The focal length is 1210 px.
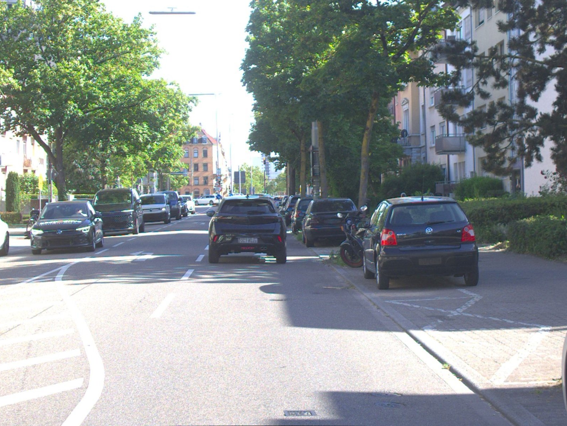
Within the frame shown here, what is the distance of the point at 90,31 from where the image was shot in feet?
176

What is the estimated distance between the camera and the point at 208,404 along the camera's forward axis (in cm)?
891

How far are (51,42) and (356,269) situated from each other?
106ft

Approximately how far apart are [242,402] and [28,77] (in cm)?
4795

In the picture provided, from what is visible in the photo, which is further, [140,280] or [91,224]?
[91,224]

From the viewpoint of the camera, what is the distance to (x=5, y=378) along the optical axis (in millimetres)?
10101

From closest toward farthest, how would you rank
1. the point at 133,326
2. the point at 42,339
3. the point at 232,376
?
the point at 232,376
the point at 42,339
the point at 133,326

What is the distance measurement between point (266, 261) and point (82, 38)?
28.0 metres

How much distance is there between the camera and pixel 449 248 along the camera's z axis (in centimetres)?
1901

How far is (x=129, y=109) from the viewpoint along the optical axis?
55840 mm

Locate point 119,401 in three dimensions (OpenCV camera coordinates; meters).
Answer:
(-1.22, 1.40, 9.06)

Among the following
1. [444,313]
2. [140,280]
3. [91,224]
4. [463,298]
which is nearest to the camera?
[444,313]

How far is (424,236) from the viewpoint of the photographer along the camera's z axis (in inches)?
749

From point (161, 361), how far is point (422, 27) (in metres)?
19.0

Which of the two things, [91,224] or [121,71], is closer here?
[91,224]

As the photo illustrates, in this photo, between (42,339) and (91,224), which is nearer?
(42,339)

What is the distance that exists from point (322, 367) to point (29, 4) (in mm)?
47004

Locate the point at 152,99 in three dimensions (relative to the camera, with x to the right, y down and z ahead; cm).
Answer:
(-570, -491, 5286)

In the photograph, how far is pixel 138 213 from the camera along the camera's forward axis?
49736 millimetres

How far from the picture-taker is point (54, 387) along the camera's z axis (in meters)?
9.71

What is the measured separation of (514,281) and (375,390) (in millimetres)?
10694

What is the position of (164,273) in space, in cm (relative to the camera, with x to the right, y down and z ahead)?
(-228, 116, 2329)

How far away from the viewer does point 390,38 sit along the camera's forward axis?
27.1 m
